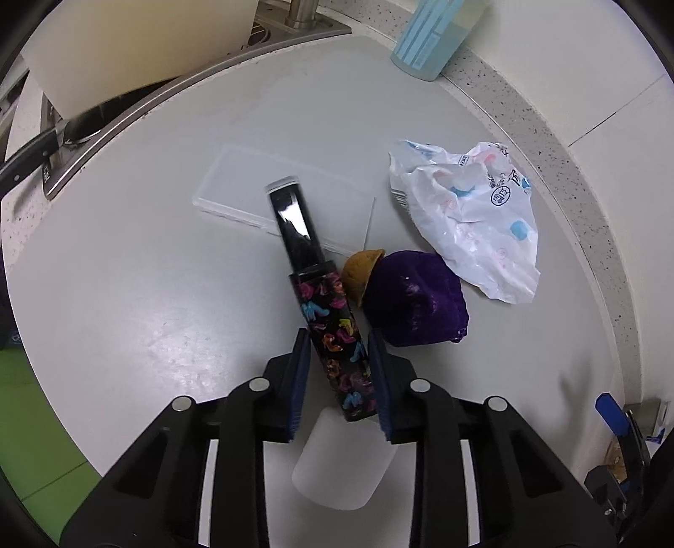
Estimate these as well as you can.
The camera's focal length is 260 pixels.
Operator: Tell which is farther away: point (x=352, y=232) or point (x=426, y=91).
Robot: point (x=426, y=91)
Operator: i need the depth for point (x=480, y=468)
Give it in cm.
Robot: 5
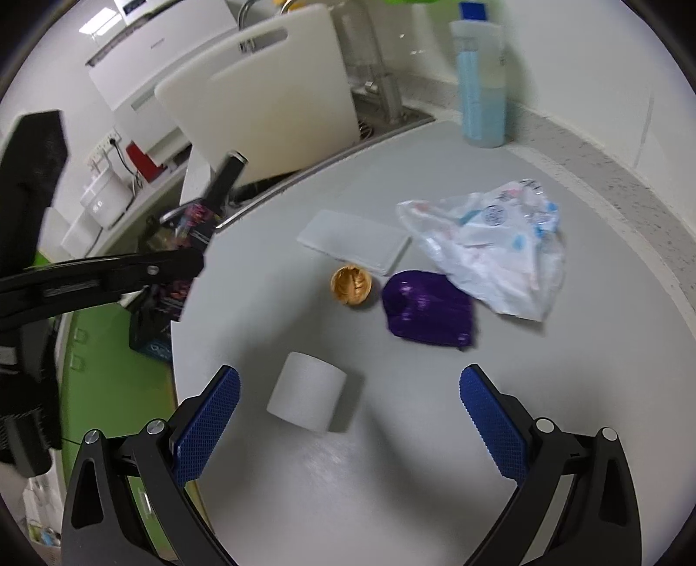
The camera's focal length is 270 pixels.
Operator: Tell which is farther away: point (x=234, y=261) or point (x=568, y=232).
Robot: point (x=234, y=261)
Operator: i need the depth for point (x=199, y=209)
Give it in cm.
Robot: 15
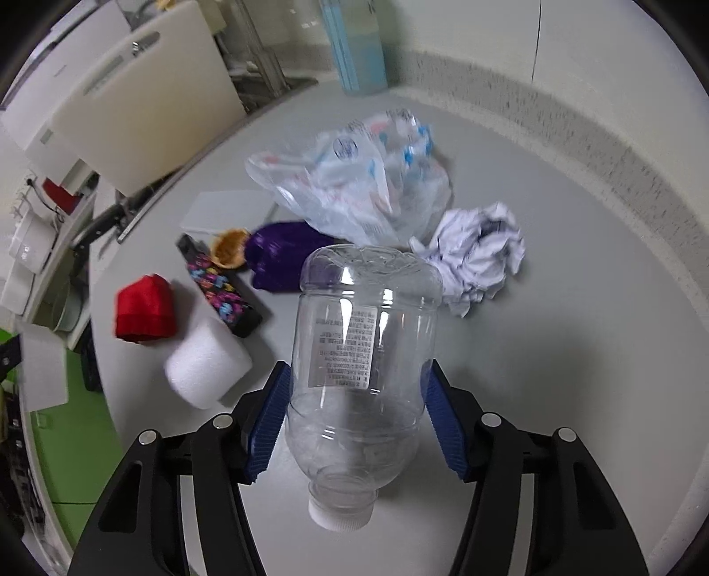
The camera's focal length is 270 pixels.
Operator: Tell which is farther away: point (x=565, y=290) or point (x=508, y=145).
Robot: point (x=508, y=145)
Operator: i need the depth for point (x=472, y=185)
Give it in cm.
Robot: 20
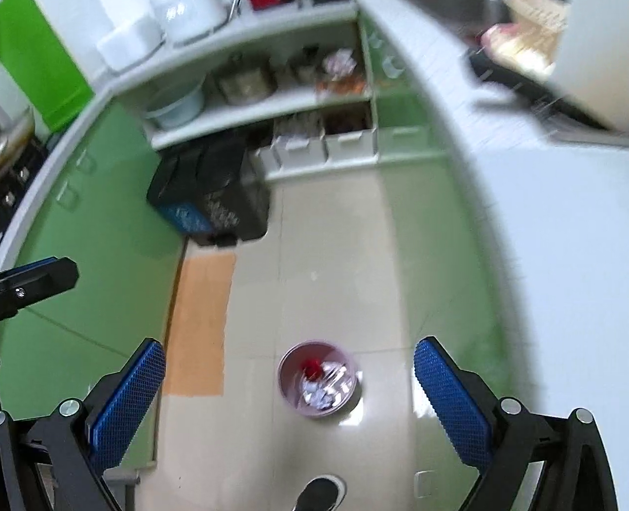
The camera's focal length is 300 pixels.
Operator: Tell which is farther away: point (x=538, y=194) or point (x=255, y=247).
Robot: point (x=255, y=247)
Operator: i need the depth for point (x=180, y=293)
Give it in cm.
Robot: 122
